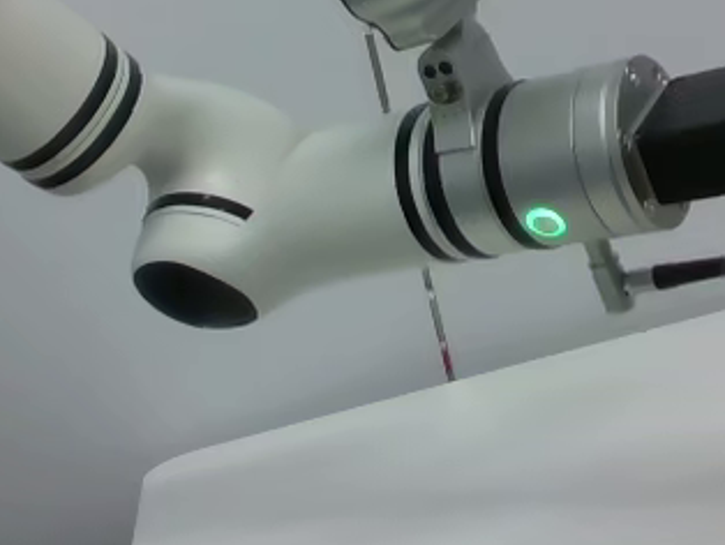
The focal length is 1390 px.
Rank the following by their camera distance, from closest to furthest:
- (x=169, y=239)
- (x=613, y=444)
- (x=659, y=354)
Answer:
(x=169, y=239) → (x=613, y=444) → (x=659, y=354)

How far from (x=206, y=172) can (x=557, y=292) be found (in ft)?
1.10

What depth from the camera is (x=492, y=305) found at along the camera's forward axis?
0.84 m

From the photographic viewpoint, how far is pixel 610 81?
485 mm

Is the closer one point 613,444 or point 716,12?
point 613,444

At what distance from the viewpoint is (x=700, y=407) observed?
68.1 cm

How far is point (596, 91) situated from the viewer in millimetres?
485

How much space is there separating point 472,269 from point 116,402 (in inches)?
8.88

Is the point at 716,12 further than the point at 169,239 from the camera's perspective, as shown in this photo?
Yes

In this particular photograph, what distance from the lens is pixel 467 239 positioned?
0.53 metres

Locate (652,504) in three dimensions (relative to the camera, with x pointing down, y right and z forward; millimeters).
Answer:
(95, 119, 580)

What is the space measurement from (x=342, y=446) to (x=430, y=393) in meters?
0.08

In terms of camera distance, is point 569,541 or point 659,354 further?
point 659,354

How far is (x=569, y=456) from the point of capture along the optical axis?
2.164 ft

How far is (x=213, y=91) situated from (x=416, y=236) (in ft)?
0.36

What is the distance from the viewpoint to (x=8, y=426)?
833mm

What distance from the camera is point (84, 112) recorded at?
1.724ft

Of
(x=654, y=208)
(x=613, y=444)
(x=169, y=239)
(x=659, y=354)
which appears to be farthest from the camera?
(x=659, y=354)

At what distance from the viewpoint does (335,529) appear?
646 millimetres

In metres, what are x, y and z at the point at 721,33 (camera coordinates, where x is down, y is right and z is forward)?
(-0.140, 0.210, 0.813)

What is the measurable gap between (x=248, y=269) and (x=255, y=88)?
0.881 ft

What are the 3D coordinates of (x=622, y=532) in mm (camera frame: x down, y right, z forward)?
(103, 103, 562)

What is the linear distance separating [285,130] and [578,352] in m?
0.31
